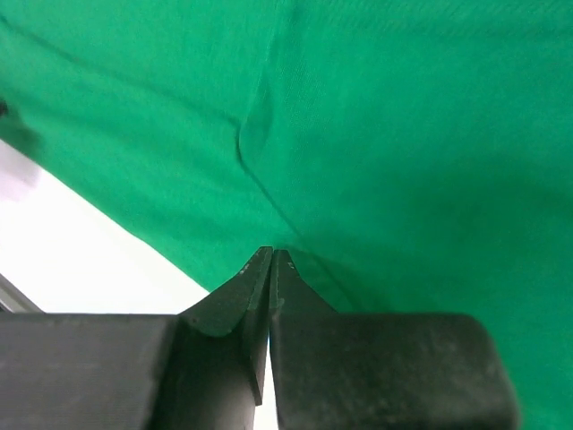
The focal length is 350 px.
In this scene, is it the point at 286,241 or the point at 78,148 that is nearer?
the point at 286,241

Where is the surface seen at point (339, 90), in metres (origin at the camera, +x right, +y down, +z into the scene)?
(0.019, -0.047, 0.127)

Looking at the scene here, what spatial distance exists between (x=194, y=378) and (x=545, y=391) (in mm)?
136

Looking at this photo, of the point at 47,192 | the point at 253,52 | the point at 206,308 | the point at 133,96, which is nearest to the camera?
the point at 206,308

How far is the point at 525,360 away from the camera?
12.4 centimetres

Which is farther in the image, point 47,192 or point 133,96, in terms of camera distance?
point 47,192

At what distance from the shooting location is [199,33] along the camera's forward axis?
15.5cm

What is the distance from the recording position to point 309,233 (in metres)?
0.153

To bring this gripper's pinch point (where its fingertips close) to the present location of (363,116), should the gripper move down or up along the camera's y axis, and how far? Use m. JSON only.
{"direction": "up", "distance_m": 0.054}

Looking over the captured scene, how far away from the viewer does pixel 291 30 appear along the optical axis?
0.423 feet

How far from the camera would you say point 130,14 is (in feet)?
0.561

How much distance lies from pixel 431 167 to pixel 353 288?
0.061 metres

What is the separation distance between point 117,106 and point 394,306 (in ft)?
0.588

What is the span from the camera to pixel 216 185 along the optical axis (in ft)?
0.565

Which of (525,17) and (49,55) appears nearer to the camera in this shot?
(525,17)

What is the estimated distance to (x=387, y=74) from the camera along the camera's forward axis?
0.384 ft

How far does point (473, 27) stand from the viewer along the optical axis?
0.100 metres

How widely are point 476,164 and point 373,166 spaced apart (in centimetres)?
3.4

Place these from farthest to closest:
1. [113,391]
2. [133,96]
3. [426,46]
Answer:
[133,96] > [426,46] > [113,391]

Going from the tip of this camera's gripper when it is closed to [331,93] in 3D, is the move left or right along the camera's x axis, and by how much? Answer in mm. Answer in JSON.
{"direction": "right", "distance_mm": 23}

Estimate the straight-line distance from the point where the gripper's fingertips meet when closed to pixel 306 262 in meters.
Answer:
0.018

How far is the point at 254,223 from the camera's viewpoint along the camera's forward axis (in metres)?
0.167

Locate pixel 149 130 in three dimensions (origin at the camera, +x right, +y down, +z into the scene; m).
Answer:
(-0.073, -0.048, 0.187)

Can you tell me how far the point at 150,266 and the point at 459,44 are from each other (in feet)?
0.654

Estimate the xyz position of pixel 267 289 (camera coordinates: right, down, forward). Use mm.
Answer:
(-6, 23, 116)

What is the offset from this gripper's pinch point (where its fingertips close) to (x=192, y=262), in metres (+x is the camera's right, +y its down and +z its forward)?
(-0.047, 0.007, 0.050)

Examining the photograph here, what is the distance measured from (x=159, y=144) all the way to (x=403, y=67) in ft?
0.422
